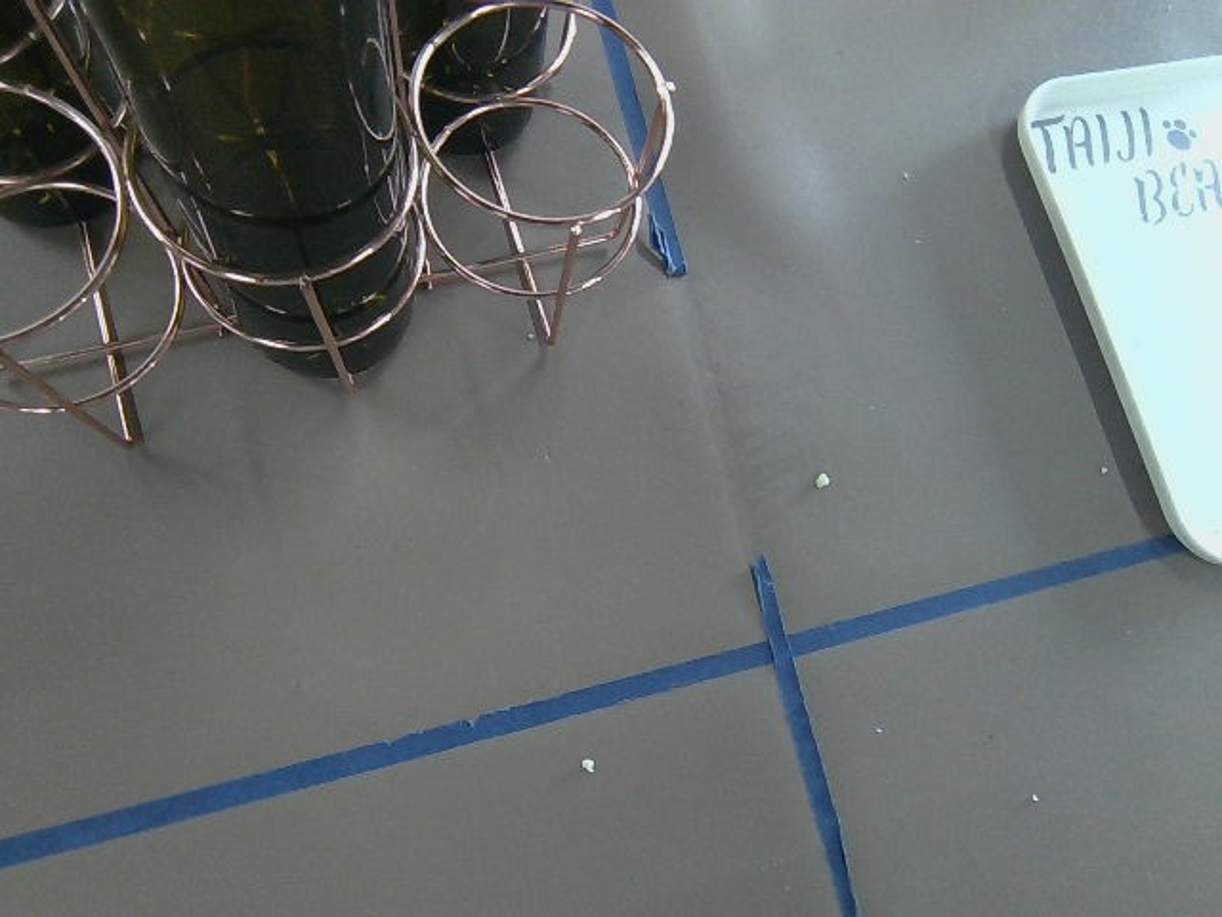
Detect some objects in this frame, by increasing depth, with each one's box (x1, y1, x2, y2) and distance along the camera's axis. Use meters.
dark glass bottle: [0, 0, 111, 225], 0.316 m
dark glass bottle: [395, 0, 548, 155], 0.354 m
white plastic tray: [1018, 57, 1222, 564], 0.477 m

